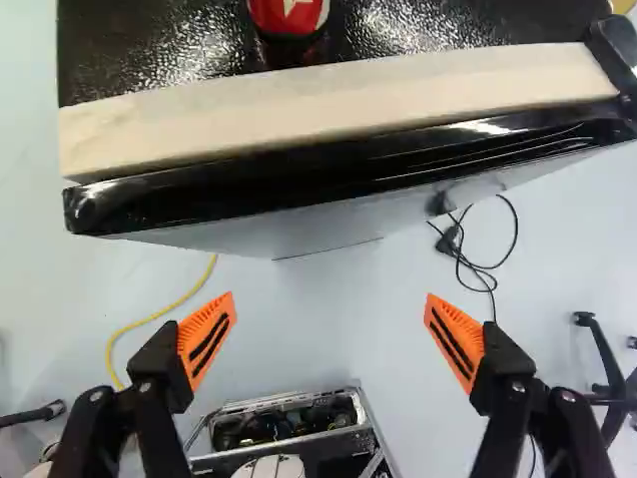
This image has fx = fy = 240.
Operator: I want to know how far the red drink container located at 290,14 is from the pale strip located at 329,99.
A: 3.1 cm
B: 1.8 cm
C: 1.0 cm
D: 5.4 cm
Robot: D
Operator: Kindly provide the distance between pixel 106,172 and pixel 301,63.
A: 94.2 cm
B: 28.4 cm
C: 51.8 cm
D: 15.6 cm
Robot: D
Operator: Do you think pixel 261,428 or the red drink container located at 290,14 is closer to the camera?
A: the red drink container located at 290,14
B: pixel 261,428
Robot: A
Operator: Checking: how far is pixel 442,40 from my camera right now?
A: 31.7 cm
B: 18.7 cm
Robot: B
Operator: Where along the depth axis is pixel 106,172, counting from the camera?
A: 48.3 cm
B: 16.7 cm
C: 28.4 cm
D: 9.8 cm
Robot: B
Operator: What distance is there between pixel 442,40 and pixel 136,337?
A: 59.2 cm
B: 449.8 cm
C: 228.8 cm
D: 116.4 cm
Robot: D
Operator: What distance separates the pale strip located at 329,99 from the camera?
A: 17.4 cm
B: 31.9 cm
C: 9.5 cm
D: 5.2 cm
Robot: A
